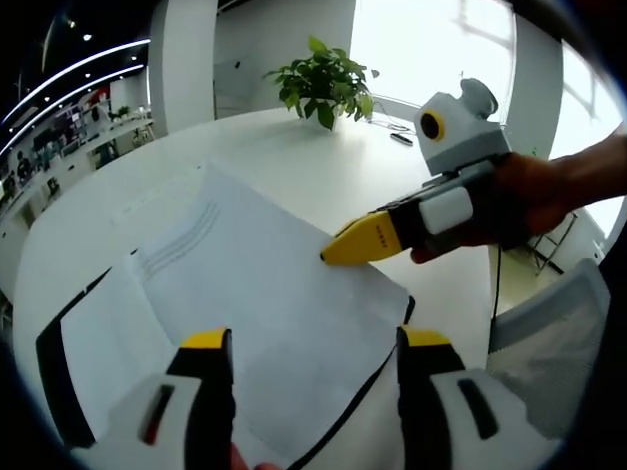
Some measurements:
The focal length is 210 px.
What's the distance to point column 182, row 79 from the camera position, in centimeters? 163.6 cm
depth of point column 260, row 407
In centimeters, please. 11.5 cm
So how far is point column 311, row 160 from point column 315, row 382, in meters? 0.448 m
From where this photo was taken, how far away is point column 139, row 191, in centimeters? 34.5 cm
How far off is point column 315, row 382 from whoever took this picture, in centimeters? 13.5 cm
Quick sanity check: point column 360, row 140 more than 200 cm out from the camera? no
